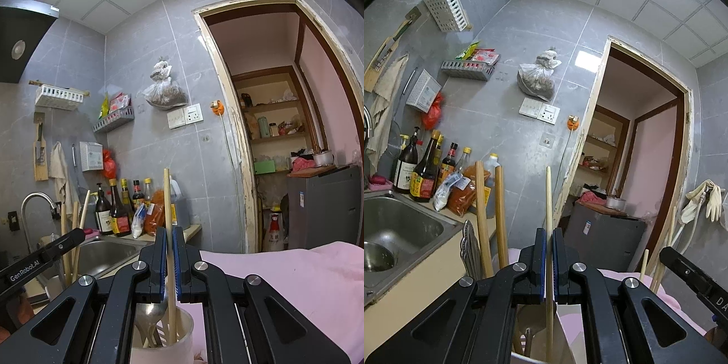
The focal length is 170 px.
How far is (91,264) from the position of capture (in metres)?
0.63

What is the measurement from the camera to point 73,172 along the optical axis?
0.76m

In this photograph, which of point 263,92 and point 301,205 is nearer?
point 301,205

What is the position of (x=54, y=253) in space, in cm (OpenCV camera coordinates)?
(-11.7, 6.6, 11.6)

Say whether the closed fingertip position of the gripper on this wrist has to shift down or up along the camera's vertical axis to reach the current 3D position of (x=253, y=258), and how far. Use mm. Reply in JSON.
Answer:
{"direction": "down", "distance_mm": 143}

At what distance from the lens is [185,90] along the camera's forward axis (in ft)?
2.46

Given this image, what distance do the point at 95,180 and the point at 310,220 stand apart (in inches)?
52.48

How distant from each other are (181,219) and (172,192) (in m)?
0.12

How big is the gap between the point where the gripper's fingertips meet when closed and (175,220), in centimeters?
59.8

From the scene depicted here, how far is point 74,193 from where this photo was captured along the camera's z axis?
0.70 meters

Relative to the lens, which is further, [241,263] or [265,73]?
[265,73]

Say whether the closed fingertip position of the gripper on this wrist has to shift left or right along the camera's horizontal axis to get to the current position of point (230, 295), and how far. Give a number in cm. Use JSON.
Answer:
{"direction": "right", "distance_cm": 3.2}

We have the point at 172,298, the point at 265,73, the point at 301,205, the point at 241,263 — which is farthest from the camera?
the point at 265,73

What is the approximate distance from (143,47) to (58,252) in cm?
117.3

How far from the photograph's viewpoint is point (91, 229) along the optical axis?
774 mm

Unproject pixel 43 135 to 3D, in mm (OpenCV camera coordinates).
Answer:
(-661, -231, 609)

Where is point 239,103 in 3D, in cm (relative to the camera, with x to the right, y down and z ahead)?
(28.1, -37.3, 73.3)

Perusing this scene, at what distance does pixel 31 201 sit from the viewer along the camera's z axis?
0.54 m

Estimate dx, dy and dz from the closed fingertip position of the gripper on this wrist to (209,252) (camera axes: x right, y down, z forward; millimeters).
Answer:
(88, 155, 318)

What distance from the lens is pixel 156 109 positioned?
0.82m

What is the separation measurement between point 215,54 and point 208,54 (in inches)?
1.50

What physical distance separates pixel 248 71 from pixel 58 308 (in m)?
2.26

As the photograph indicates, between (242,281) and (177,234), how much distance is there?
0.05 m

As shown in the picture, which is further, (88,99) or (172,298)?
(88,99)

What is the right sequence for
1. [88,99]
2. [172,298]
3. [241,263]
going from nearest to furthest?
[172,298] < [241,263] < [88,99]

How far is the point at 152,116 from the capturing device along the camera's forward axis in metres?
0.84

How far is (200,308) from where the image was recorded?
23.9 centimetres
